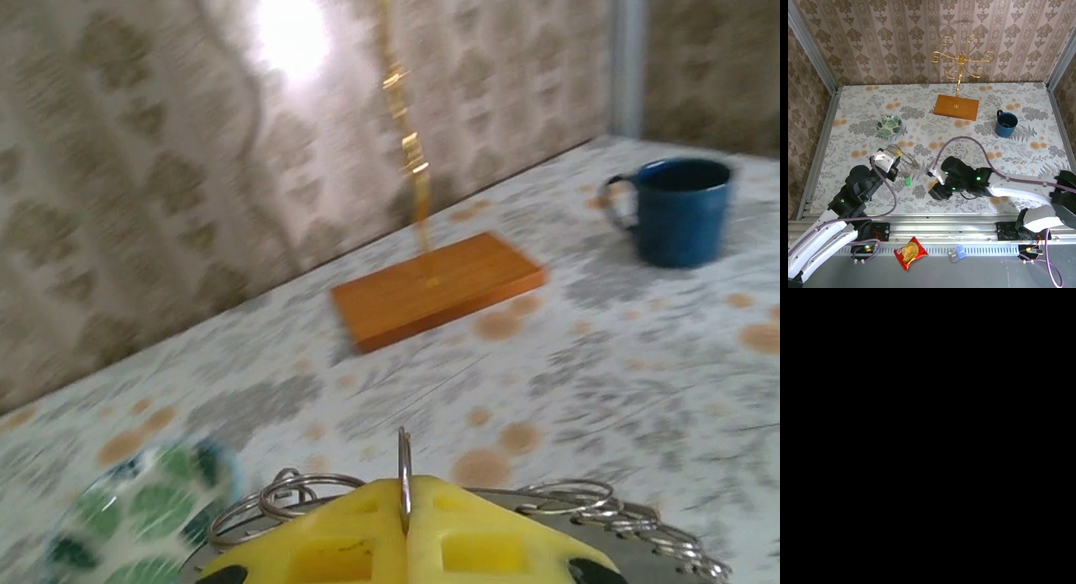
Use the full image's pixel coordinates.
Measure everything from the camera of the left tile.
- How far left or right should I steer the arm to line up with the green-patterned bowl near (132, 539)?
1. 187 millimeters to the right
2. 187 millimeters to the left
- 2.
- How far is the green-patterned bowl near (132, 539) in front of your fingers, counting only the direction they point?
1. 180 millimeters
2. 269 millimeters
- 1.
